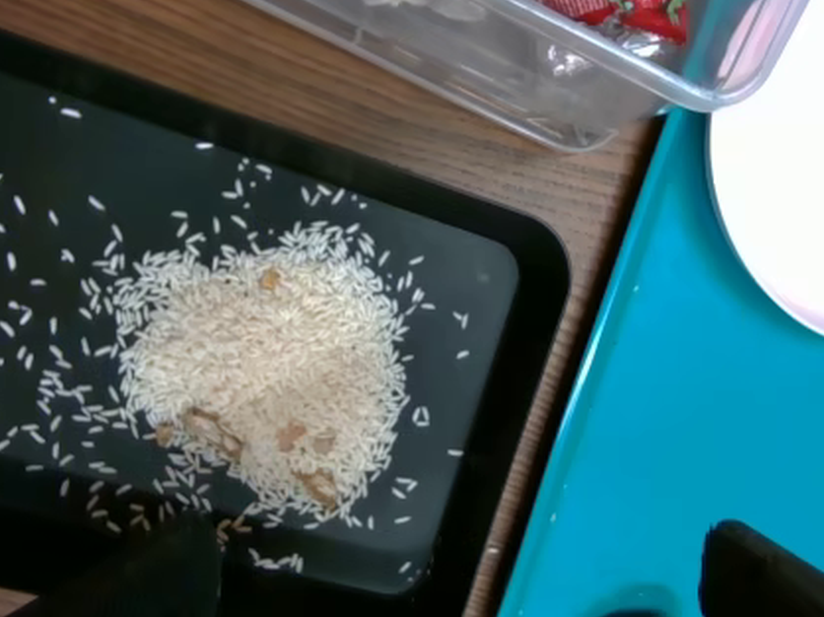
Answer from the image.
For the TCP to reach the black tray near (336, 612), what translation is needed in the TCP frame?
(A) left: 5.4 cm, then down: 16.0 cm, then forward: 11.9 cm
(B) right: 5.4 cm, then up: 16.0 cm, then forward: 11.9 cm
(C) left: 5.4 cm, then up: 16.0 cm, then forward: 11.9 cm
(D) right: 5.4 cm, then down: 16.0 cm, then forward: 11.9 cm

(A)

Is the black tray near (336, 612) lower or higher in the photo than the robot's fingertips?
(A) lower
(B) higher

(A)

